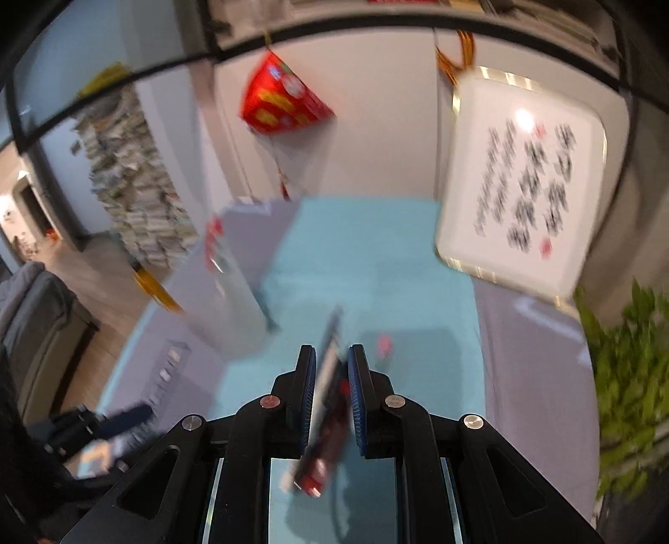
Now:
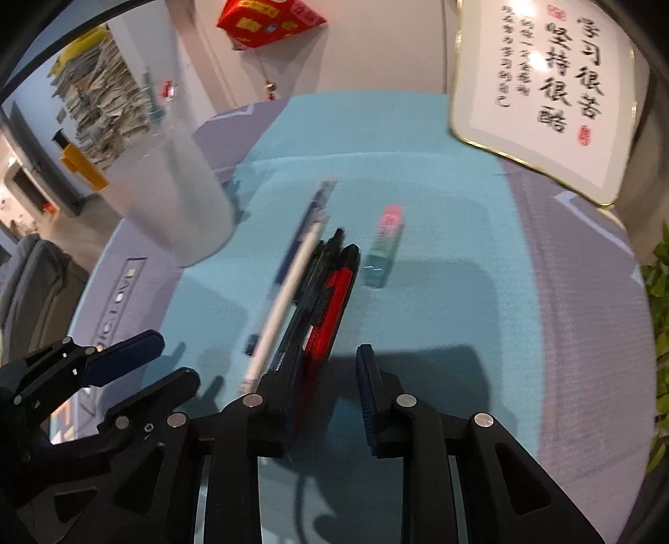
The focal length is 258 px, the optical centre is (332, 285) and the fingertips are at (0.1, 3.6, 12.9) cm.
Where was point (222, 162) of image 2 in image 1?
[249, 267]
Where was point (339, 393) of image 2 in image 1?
[347, 444]
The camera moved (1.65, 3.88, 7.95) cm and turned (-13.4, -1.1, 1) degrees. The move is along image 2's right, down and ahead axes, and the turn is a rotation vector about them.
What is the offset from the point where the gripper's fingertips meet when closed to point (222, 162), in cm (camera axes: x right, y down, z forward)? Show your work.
In image 1: (249, 267)
Lens distortion: too large to triangulate
Estimated depth ≈ 25.2 cm
Right of the camera ≈ -12.6 cm
Down from the camera ≈ -14.2 cm
Offset = (right, down, depth) − fingertips = (-12.6, -14.2, 25.2) − (0.1, 3.6, 12.9) = (-12.7, -17.8, 12.3) cm
Would closing now pinch that exact spot? no
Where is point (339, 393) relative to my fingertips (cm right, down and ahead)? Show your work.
In image 1: (347, 444)
Lens distortion: too large to triangulate
Estimated depth ≈ 12.2 cm
Right of the camera ≈ 0.4 cm
Down from the camera ≈ 5.4 cm
Offset = (right, down, depth) − fingertips = (0.4, 5.4, 12.2) − (0.1, 3.6, 12.9) = (0.3, 1.8, -0.7) cm
Would closing now pinch that exact spot? maybe
